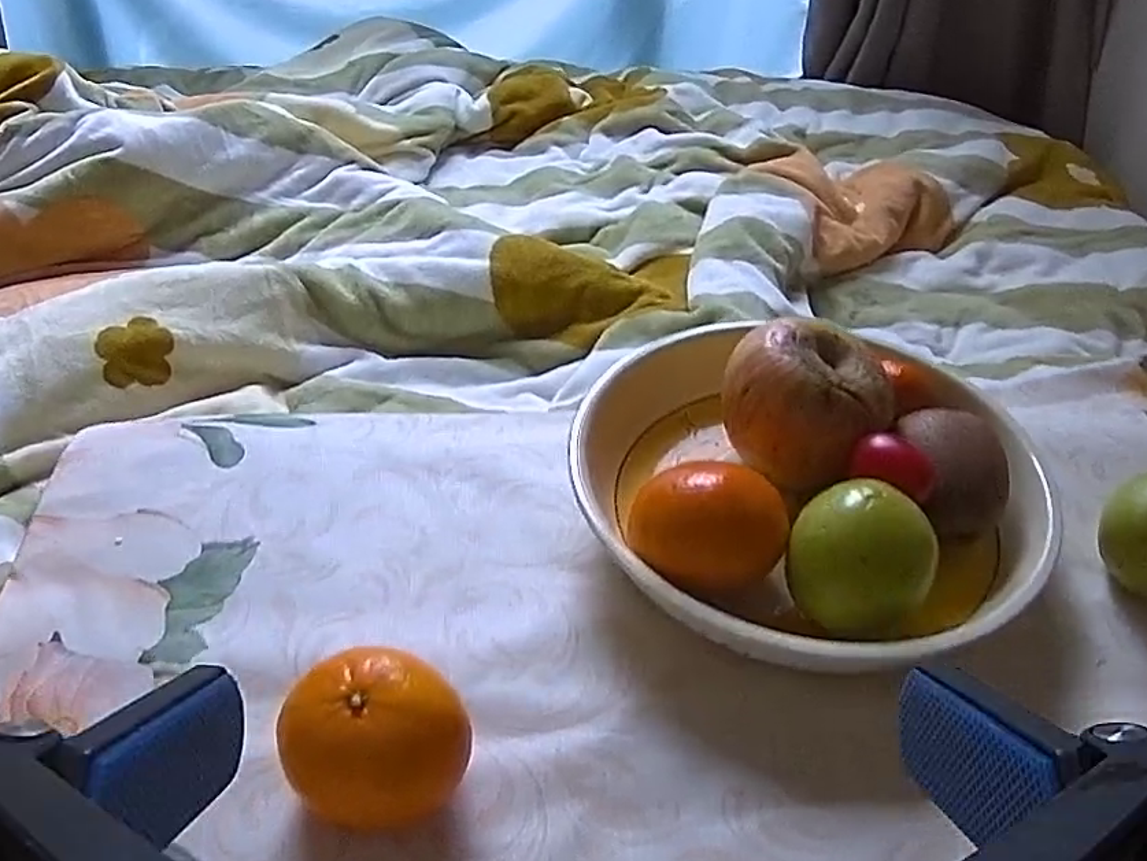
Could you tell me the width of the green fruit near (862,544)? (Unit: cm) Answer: 5.2cm
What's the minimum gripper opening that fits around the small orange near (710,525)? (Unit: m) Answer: 0.057m
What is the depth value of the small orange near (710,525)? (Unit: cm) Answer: 33.4cm
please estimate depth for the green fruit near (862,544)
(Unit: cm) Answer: 32.6cm
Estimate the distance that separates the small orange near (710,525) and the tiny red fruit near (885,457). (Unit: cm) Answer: 7.6cm
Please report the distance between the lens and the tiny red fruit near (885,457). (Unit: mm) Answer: 358mm
